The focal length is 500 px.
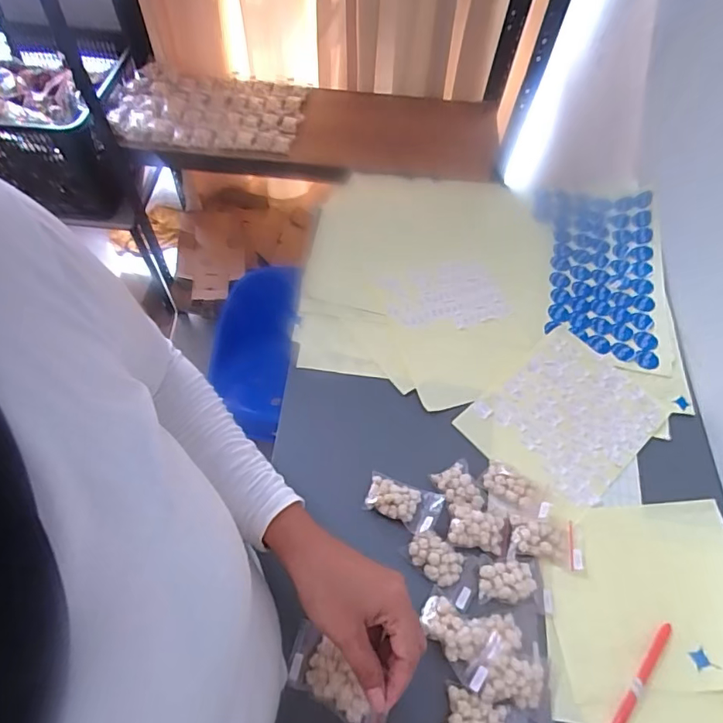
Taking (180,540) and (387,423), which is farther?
(387,423)

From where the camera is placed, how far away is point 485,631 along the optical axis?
1.523ft

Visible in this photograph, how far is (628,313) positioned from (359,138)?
71.9 cm

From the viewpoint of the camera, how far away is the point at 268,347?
119.5 centimetres

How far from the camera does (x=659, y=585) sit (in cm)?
50.4

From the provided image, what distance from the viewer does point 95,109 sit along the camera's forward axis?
1002 mm

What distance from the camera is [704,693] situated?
0.463 m

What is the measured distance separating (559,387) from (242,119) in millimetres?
929

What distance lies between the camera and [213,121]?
3.675ft

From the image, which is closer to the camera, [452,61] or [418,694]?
[418,694]

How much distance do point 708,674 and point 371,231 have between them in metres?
0.680

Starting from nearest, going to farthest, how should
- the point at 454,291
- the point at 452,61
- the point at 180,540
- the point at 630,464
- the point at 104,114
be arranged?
the point at 180,540
the point at 630,464
the point at 454,291
the point at 104,114
the point at 452,61

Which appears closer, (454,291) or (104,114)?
(454,291)

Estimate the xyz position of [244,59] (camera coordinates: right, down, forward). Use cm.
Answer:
(-27.0, -69.4, 112.9)

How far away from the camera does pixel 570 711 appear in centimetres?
44.9

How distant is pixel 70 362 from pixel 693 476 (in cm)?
60.9

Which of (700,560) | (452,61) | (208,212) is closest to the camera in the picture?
(700,560)

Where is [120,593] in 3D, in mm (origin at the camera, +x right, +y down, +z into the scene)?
(-102, 97, 215)

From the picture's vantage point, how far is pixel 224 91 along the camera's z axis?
1.164 m

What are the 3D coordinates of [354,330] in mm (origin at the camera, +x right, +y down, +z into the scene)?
(-8, -40, 636)

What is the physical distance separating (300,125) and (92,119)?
1.439 ft

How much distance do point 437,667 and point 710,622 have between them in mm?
264

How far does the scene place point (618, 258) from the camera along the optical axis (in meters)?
0.714
